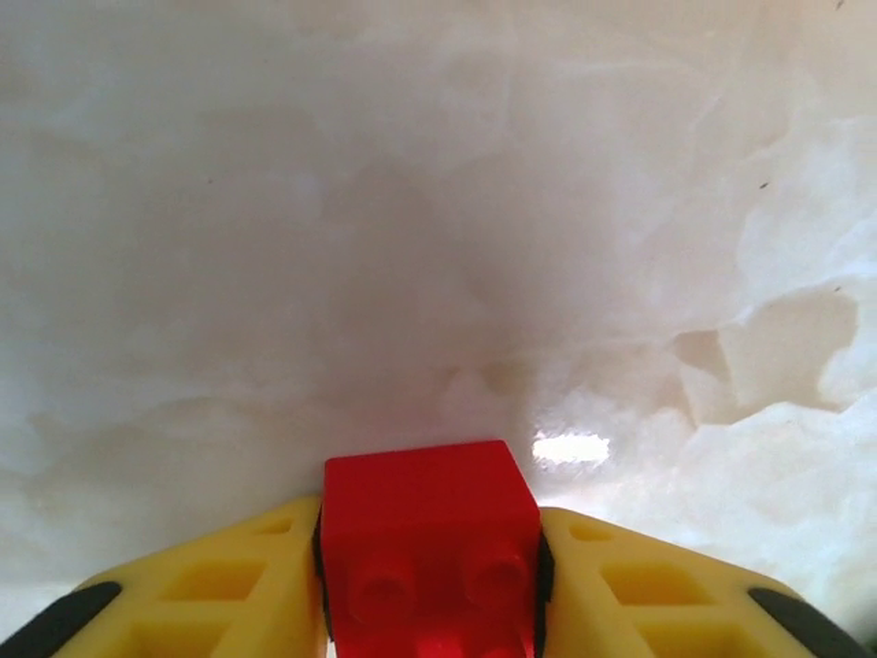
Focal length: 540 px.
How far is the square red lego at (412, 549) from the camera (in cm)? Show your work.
Physical span ≈ 3.1 cm
Edge pixels: (322, 549), (536, 549)
Span in the image = 536 - 322 = 214 px
Distance from the camera = focal length * physical span / span in the image = 540 * 3.1 / 214 = 7.8 cm
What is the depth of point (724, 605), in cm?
6.0
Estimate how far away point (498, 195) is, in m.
0.08
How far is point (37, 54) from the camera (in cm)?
6.6
